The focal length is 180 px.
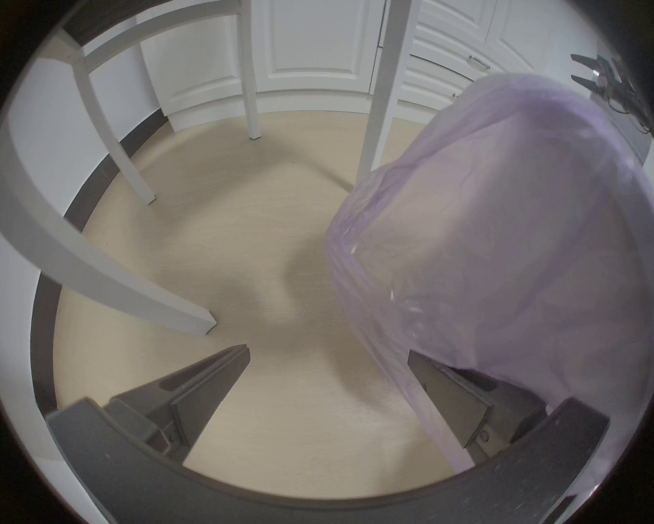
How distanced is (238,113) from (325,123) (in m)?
0.35

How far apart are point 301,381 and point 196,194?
40.0cm

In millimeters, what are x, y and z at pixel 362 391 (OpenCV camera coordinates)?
(43, 154, 180)

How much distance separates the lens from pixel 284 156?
0.38 meters

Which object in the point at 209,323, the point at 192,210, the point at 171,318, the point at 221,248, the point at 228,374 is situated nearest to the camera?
the point at 228,374

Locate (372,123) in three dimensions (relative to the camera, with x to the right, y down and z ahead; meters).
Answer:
(0.062, -0.188, 0.197)

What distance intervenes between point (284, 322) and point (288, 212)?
18.3 cm

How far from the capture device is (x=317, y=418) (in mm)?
163

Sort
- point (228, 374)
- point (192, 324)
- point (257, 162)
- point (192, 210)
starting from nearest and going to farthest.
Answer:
point (228, 374) < point (192, 324) < point (192, 210) < point (257, 162)

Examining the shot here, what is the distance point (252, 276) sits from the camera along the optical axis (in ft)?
0.79

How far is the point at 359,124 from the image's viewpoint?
496mm

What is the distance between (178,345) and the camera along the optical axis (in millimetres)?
185

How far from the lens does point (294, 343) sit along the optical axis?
0.666 ft

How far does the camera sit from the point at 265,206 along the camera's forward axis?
0.30 meters

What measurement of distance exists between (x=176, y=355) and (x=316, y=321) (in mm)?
207

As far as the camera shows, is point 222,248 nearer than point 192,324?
No

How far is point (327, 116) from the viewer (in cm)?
51.4

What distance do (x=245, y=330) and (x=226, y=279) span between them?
0.08 m

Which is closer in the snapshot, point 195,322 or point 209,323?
point 195,322

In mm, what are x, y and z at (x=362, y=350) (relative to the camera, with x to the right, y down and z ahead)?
(44, 108, 203)

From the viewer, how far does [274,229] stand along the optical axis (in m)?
0.28

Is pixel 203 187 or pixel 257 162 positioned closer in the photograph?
pixel 203 187

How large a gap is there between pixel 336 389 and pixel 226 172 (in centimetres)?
46.2
